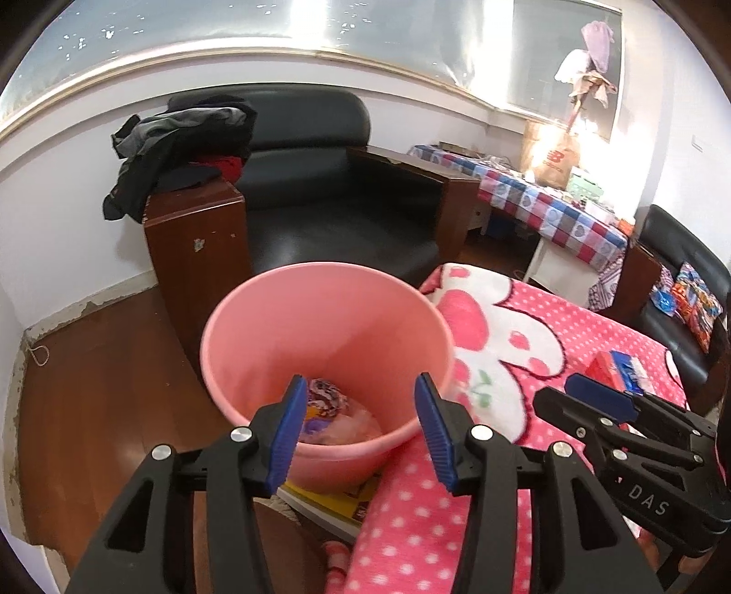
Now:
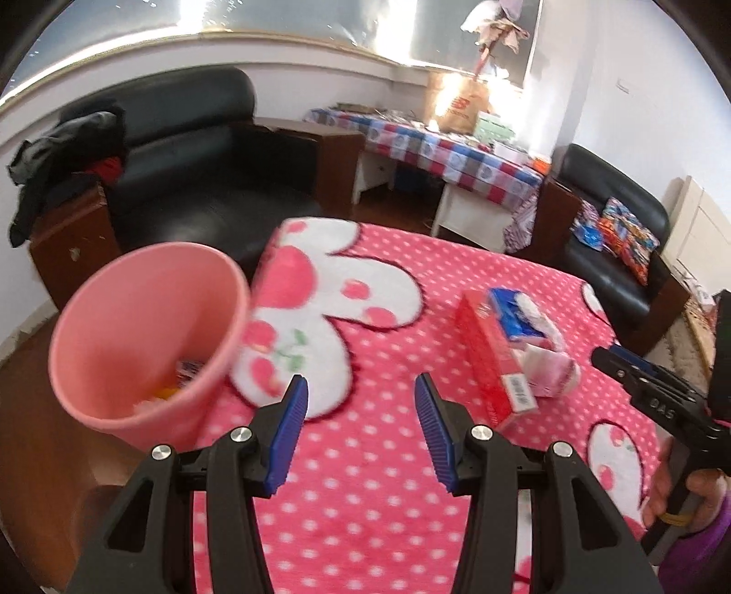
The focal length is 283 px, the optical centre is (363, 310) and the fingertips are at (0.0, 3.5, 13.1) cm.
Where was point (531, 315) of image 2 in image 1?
[641, 376]
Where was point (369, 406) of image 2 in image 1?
[540, 440]
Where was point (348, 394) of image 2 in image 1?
[525, 429]
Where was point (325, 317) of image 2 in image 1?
[501, 362]
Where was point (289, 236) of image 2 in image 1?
[455, 280]
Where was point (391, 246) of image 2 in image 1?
[536, 303]
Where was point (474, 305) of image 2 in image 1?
[607, 365]
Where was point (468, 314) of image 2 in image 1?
[600, 373]
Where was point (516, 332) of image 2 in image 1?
[628, 389]
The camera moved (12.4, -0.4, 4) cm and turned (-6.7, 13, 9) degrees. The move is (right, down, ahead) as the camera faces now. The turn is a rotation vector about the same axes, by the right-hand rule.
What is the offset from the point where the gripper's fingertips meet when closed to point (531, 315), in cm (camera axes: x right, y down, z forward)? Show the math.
In image 1: (641, 376)
Lens distortion: too large to triangulate
Depth ≈ 24.9 cm
Right of the camera ≈ 17.0 cm
Down from the camera ≈ 0.6 cm
From the fingertips = (right, down, depth) - fingertips = (17.0, 0.6, 24.9) - (0.0, 3.5, 13.1) = (17.0, -2.9, 11.8) cm
Between the fingers? no
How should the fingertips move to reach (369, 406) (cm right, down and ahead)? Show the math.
In image 1: (540, 440)
Lens distortion: too large to triangulate
Depth ≈ 21.2 cm
Right of the camera ≈ 0.5 cm
Down from the camera ≈ 7.5 cm
From the fingertips = (right, down, depth) - fingertips = (0.5, 7.5, 21.2) - (0.0, 3.5, 13.1) = (0.5, 4.0, 8.1) cm
Between the fingers? no
